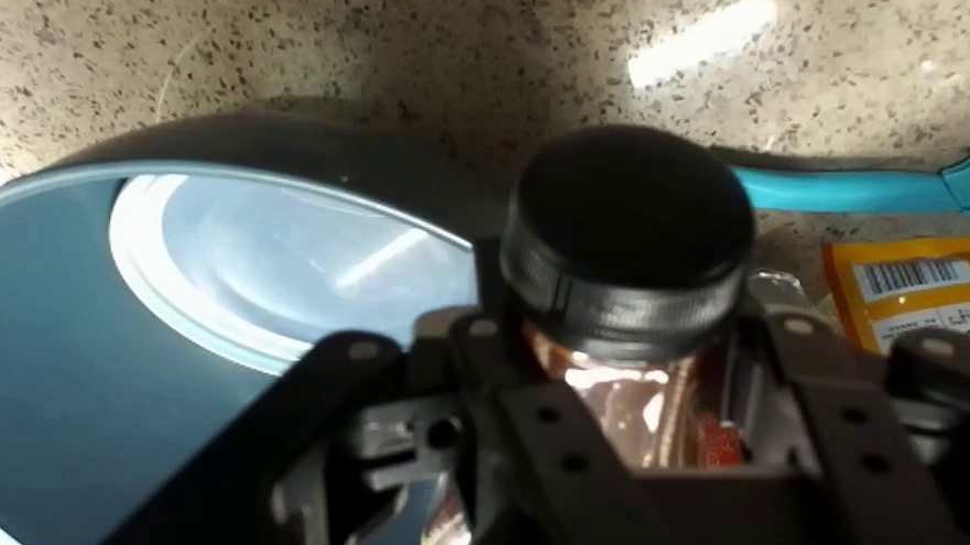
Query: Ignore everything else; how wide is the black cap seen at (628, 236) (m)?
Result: 0.04 metres
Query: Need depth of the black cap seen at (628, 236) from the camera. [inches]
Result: 5 inches
